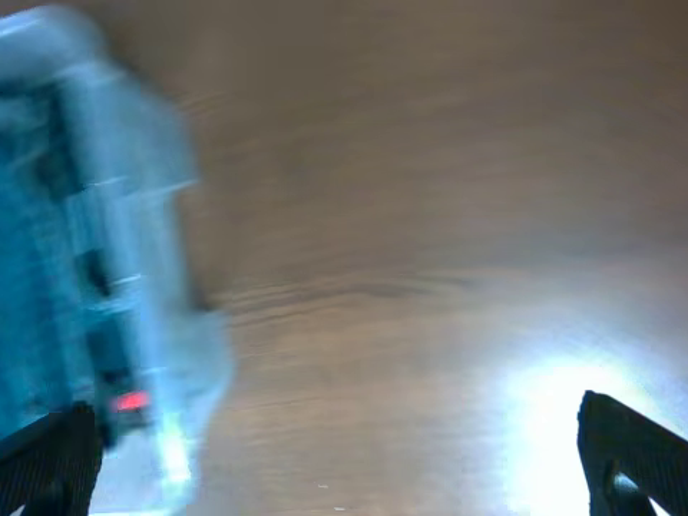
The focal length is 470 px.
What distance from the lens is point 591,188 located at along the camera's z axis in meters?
0.339

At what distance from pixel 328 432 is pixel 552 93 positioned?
1.013 ft

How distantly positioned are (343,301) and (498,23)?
22.9 cm

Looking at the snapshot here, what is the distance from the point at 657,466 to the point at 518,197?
29.1 centimetres

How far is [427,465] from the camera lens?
38.2cm

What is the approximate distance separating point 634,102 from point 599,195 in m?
0.066

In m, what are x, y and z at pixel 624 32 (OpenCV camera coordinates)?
(0.189, -0.153, 0.321)

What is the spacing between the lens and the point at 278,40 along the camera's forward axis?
13.44 inches

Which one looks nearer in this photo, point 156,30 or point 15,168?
point 15,168

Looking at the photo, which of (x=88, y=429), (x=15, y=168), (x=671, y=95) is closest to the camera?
(x=88, y=429)

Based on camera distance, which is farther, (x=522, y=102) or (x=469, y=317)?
(x=469, y=317)

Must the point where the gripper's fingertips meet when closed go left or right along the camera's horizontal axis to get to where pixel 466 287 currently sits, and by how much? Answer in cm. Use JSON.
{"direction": "right", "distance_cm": 9.7}

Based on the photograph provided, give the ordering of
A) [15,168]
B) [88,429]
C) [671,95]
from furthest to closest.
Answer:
[671,95] > [15,168] > [88,429]

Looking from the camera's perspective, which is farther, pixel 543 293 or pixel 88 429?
pixel 543 293

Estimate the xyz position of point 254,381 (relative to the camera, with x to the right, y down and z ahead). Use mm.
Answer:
(-75, 103, 385)

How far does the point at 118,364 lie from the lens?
258 mm

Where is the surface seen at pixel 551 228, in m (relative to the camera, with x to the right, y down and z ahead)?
(0.150, -0.021, 0.345)

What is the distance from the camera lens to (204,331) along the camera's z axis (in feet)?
1.247

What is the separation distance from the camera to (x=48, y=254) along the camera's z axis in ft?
0.805

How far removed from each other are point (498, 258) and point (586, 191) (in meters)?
0.077

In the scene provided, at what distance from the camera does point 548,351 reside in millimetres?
359

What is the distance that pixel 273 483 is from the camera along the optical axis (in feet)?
1.305

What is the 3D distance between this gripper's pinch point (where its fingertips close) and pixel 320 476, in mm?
334

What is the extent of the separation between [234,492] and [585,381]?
0.303 m

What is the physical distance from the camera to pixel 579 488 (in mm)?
374

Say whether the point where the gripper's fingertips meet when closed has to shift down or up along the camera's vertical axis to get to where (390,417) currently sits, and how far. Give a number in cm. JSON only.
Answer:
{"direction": "down", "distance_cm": 9.5}

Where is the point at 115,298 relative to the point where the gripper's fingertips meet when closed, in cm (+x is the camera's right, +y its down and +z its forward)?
(-11.7, -1.3, 14.8)
